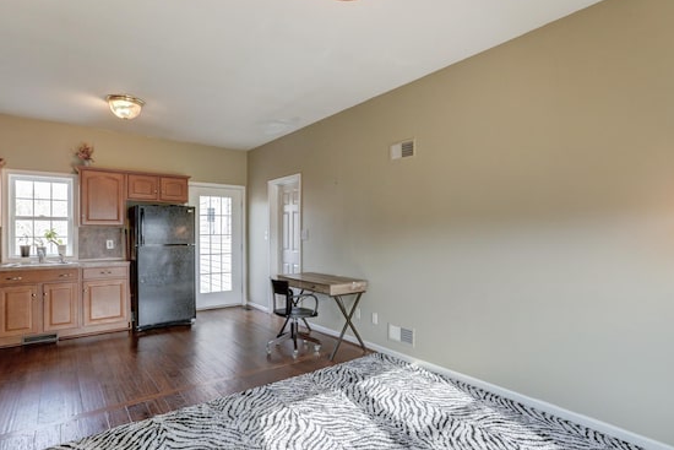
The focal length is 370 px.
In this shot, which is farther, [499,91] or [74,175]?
[74,175]

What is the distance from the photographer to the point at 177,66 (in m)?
3.20

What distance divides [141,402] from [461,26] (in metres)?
3.65

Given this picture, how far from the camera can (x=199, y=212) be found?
5.89 m

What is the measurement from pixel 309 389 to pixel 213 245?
12.0ft

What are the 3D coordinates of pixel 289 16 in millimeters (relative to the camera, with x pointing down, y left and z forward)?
(-1406, 321, 2496)

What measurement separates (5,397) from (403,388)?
3165 millimetres

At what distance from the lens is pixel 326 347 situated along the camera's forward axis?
4.10 meters

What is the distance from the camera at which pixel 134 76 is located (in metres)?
3.38

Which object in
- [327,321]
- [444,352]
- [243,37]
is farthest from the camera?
[327,321]

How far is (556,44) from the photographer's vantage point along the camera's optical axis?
260 cm

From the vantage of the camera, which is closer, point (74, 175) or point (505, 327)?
point (505, 327)

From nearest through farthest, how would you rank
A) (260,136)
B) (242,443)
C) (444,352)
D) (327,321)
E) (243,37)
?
(242,443) < (243,37) < (444,352) < (327,321) < (260,136)

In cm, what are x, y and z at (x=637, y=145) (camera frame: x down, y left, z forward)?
(-48, -182, 225)

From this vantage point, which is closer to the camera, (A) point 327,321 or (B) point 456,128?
(B) point 456,128

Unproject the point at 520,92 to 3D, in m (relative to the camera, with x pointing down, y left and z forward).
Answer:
(-1.00, -1.38, 2.80)

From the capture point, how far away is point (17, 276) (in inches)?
161

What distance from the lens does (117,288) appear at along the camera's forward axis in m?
4.73

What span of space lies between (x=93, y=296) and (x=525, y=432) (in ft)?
15.9

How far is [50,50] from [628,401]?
4795mm

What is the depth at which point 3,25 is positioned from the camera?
2.55 m

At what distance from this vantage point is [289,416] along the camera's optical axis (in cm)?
254

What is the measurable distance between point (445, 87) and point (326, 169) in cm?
181
